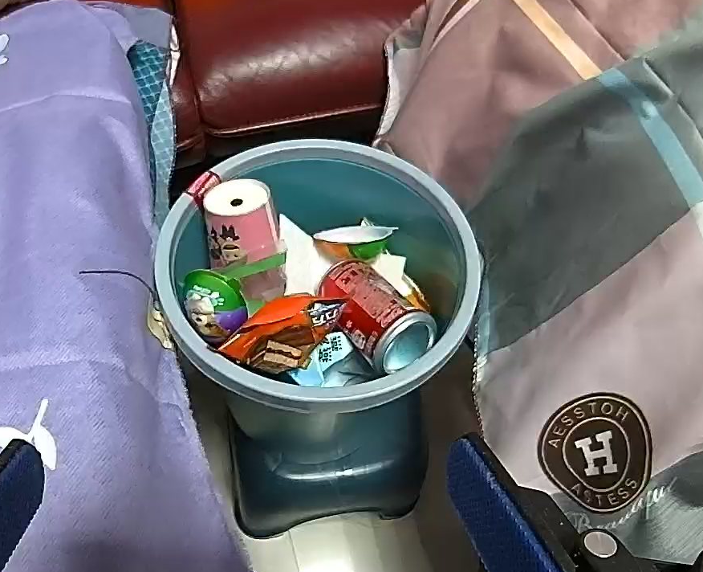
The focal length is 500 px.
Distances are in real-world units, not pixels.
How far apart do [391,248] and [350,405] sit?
197 mm

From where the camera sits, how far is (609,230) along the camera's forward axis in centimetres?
27.6

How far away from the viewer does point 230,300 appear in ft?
1.11

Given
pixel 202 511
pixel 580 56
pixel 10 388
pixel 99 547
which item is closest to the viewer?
pixel 99 547

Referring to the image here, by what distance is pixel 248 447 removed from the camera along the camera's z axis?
1.683 feet

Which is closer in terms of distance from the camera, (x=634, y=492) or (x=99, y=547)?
(x=99, y=547)

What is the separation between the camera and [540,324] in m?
0.32

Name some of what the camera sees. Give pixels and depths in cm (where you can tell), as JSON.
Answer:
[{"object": "dark red sofa", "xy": [302, 44], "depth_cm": 54.6}, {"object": "pink paper roll", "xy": [241, 225], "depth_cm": 35.9}, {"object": "blue trash bin", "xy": [462, 261], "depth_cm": 35.7}, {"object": "plaid cloth", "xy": [695, 189]}, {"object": "orange wrapper", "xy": [278, 333], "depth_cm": 31.2}, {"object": "red can", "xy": [374, 309], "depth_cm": 35.1}]

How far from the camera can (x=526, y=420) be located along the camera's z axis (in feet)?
0.97

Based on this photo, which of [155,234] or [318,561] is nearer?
[155,234]

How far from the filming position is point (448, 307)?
38.0 cm

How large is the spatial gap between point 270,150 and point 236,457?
34.4 cm

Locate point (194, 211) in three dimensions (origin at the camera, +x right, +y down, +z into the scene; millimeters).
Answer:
(-122, -59, 370)

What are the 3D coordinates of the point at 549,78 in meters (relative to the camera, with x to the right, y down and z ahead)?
(0.154, -0.152, 0.326)

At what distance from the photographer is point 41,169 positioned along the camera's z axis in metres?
0.28

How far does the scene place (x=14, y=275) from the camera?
23.3 centimetres

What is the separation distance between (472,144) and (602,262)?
0.498 feet

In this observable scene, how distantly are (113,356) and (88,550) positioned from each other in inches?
3.97
